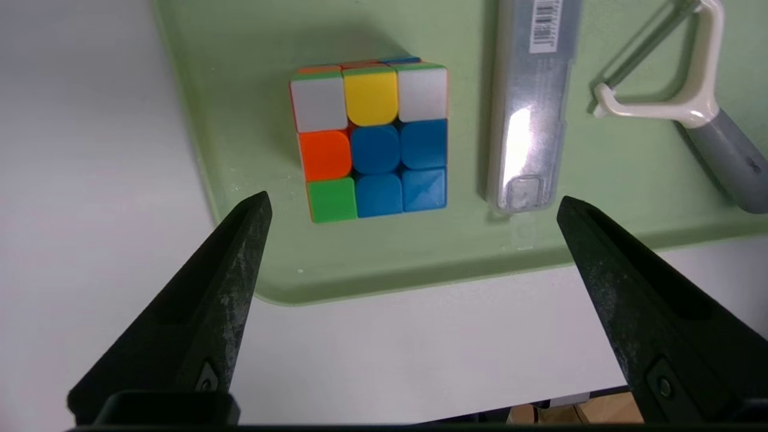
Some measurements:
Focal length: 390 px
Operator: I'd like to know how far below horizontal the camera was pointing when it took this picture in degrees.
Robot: around 64°
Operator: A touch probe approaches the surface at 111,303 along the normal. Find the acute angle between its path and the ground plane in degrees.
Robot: around 90°
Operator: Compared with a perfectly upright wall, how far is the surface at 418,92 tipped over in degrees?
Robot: around 88°
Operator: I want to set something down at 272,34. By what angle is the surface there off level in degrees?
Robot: around 0°
